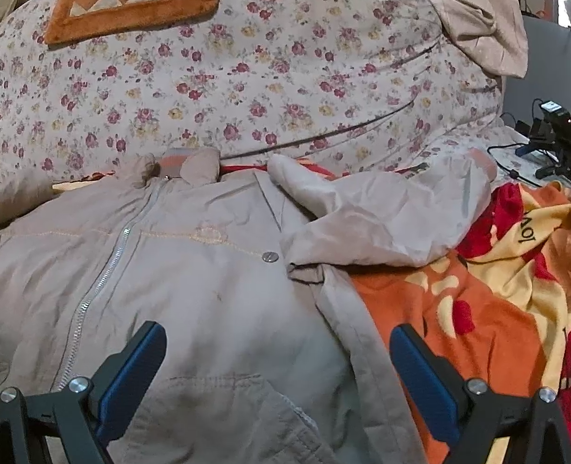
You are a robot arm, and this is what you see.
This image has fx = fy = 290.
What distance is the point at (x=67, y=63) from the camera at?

38.0 cm

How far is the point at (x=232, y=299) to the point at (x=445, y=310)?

16.1 cm

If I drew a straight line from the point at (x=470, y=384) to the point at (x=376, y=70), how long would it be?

58.6 cm

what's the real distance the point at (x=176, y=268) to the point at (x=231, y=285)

5.0 cm

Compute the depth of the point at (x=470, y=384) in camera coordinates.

6.3 cm

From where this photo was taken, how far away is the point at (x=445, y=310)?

18.5 cm

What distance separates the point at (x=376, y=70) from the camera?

49.4 cm

